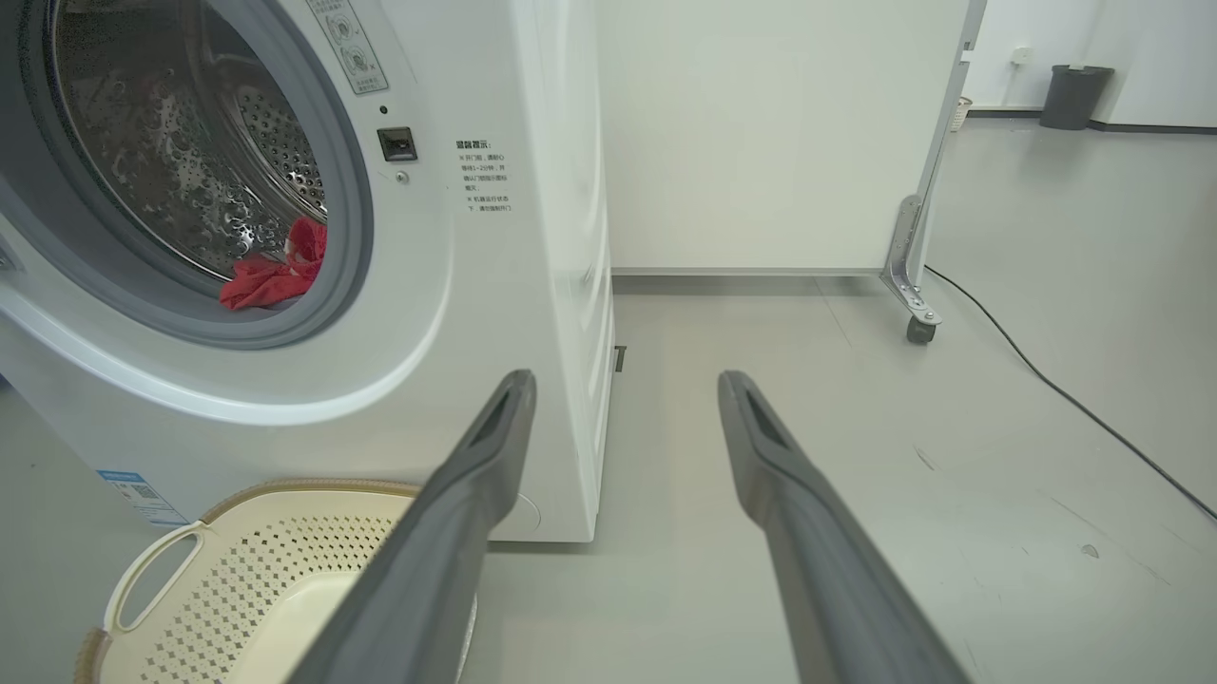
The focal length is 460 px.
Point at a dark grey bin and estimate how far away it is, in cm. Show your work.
Pixel: (1073, 95)
Edge pixels: (1048, 90), (1097, 102)
Size in the image = sqrt((1097 - 1048)^2 + (102 - 90)^2) = 50 px
Actual size ≈ 28.2 cm
Distance from the camera = focal length * actual size / size in the image = 460 * 28.2 / 50 = 259.4 cm
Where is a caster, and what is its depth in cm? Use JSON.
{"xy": [917, 329], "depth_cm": 85.0}
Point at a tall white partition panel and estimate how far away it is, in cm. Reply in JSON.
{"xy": [761, 134], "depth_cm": 82.5}
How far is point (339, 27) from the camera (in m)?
0.265
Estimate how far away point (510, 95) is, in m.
0.271
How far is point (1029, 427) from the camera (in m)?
0.680
